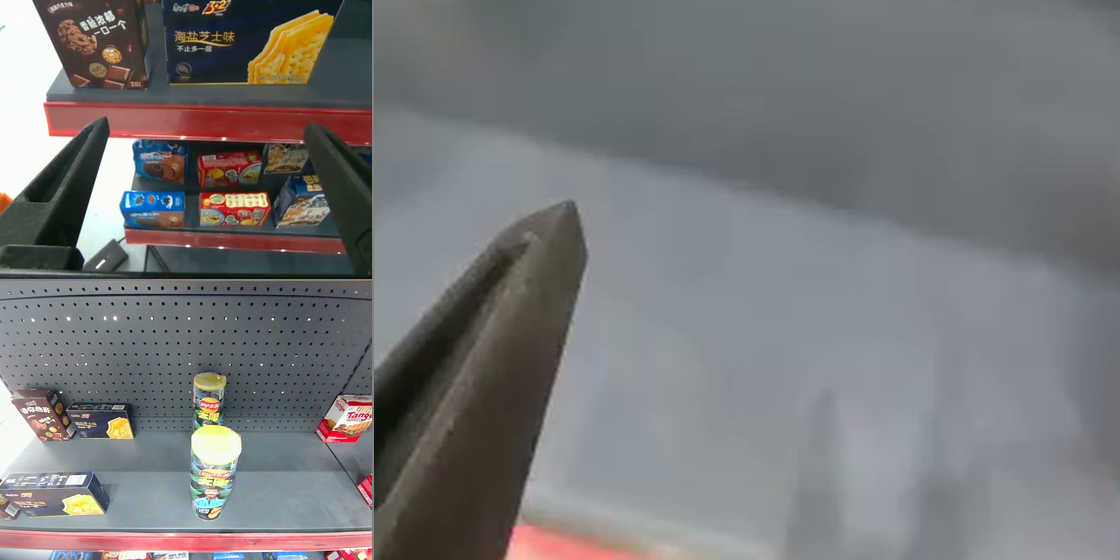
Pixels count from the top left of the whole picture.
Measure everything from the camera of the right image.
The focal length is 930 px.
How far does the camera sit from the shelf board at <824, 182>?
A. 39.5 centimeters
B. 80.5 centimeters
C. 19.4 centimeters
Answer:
A
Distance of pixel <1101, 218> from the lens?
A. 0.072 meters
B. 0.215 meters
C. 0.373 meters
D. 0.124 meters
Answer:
C
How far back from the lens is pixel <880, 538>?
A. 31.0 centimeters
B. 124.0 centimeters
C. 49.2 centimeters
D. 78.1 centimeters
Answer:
A
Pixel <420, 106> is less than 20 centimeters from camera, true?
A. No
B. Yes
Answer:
A
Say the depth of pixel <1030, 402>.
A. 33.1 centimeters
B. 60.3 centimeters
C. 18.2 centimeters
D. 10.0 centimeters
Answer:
A
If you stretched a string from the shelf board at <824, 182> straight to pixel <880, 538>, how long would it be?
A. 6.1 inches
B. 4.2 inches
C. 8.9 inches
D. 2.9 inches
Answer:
A
